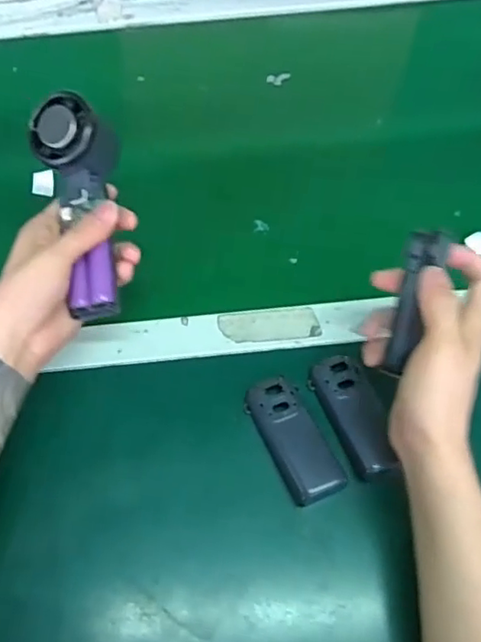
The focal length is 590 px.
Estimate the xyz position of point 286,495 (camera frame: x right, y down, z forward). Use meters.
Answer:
(0.036, 0.138, 0.461)

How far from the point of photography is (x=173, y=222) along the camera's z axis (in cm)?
68.7

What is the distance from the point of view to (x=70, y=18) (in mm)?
723

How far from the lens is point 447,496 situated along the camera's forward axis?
1.260 ft

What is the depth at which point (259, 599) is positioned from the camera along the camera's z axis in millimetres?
424

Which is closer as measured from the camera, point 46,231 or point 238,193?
point 46,231

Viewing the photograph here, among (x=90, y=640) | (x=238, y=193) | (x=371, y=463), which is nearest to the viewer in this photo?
(x=90, y=640)

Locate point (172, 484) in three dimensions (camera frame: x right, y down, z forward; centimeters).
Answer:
(-5.5, 13.4, 47.4)

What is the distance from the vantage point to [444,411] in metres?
0.388

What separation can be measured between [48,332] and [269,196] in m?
0.331

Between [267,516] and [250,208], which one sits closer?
[267,516]

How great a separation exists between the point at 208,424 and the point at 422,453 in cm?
17.3

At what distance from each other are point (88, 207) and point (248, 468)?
241 millimetres

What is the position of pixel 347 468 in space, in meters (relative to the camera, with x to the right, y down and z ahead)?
(0.084, 0.118, 0.470)

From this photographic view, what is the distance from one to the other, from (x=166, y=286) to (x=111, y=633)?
38.8cm

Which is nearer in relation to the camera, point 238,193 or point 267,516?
point 267,516

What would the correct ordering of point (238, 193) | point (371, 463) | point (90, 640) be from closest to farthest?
1. point (90, 640)
2. point (371, 463)
3. point (238, 193)

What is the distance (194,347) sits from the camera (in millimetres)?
522

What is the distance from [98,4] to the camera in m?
0.735

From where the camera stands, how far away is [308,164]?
0.673m

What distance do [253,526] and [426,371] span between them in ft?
0.584

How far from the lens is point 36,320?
1.395 feet
